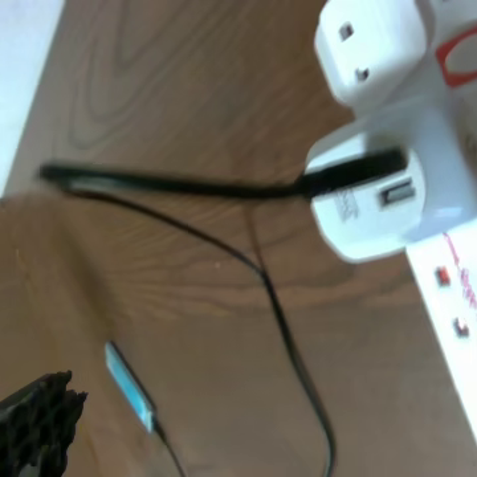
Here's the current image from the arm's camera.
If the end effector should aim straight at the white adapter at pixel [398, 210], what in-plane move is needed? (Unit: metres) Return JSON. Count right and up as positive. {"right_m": 0.042, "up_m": 0.021}
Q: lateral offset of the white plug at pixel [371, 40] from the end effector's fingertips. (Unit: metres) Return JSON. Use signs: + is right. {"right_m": 0.038}
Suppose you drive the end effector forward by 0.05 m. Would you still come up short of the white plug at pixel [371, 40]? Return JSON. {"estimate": true}
